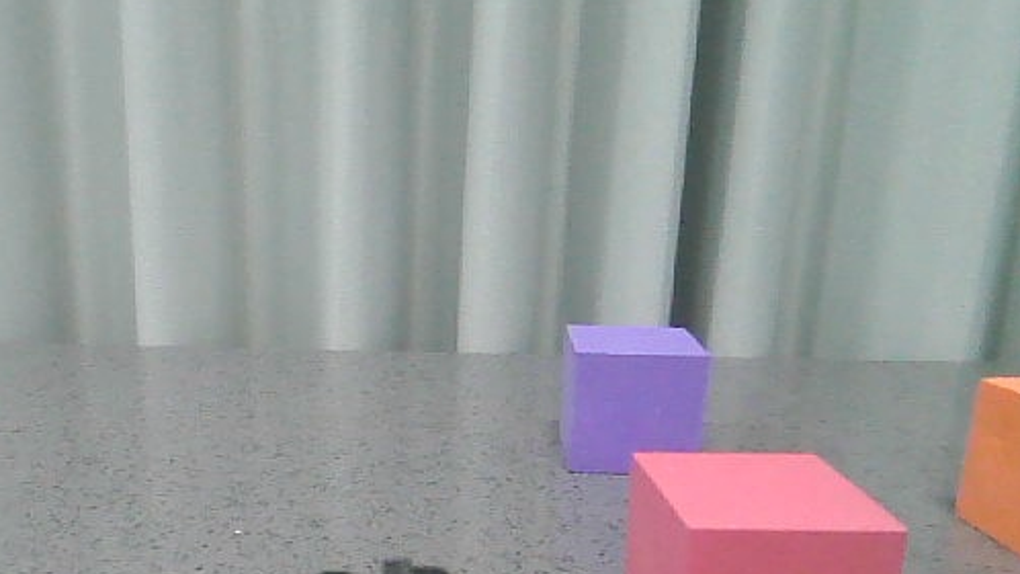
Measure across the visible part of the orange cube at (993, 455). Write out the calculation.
Real size ≈ 6.5 cm
Endpoints: (993, 378), (993, 538)
Size in pixels = 538 - 378 = 160 px
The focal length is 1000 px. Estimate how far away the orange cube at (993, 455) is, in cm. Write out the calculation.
Distance = focal length * real size / size in pixels = 1000 * 6.5 / 160 = 40.6 cm
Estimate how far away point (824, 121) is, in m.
0.69
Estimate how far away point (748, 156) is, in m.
0.67
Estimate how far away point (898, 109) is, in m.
0.68
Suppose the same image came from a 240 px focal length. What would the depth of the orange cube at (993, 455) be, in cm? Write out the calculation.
Distance = focal length * real size / size in pixels = 240 * 6.5 / 160 = 9.8 cm
